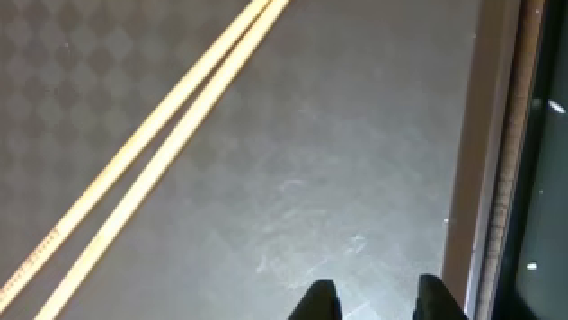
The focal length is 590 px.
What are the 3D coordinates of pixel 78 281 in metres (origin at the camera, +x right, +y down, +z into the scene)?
(-0.097, 0.058, 0.302)

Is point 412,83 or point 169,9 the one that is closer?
point 412,83

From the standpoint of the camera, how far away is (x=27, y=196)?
30.3 cm

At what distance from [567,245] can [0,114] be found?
264 mm

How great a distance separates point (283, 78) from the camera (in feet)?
0.800

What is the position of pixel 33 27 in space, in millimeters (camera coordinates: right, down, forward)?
(-114, -62, 283)

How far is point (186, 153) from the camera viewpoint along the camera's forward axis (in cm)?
26.7

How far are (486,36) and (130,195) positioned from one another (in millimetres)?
173

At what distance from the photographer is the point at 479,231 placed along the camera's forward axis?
22.4cm

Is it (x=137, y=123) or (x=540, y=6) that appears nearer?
(x=540, y=6)

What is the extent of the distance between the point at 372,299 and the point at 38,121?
177 millimetres

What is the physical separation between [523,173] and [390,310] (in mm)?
81

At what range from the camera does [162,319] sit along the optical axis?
28.9cm

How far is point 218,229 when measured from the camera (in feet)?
0.884

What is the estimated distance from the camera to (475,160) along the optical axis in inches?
8.66

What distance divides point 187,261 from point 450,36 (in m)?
0.154

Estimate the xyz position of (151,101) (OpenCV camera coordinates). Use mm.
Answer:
(-57, -27, 268)

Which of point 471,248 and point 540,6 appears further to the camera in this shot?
point 471,248

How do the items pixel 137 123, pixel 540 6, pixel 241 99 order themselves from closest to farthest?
1. pixel 540 6
2. pixel 241 99
3. pixel 137 123

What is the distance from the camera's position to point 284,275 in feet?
0.860

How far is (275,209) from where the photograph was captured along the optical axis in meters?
0.257

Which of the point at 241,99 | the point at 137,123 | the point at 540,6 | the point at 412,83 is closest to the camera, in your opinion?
the point at 540,6

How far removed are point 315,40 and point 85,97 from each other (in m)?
0.114
